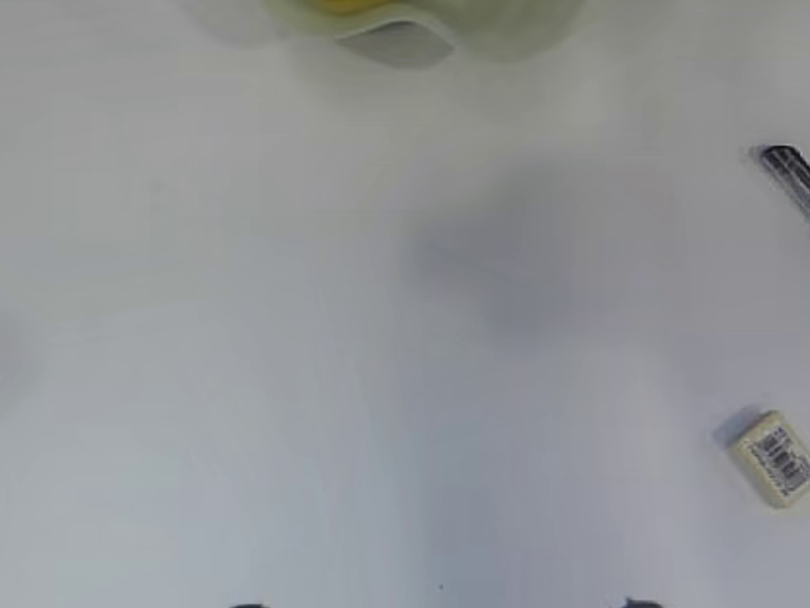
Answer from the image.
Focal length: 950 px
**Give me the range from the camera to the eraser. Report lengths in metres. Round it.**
0.36 meters

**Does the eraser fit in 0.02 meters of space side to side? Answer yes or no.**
no

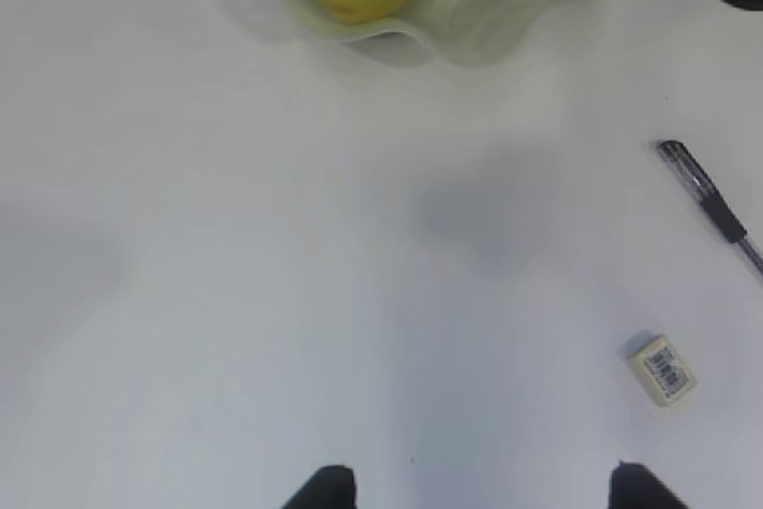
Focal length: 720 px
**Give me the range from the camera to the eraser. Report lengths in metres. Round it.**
0.37 meters

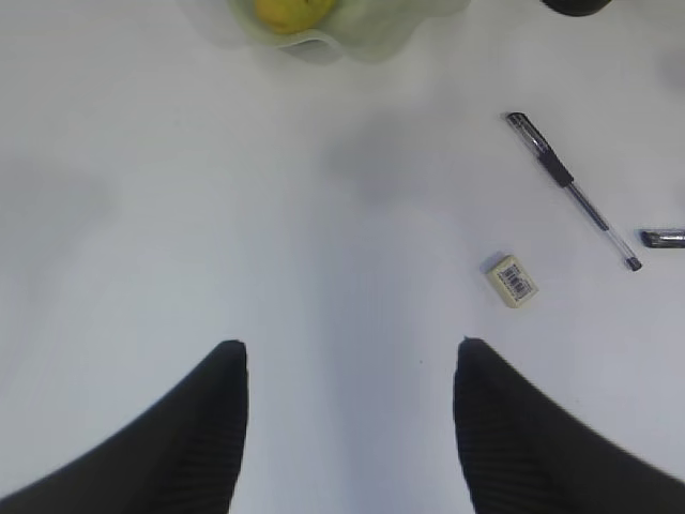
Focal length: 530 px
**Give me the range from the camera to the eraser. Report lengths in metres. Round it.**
0.37 meters

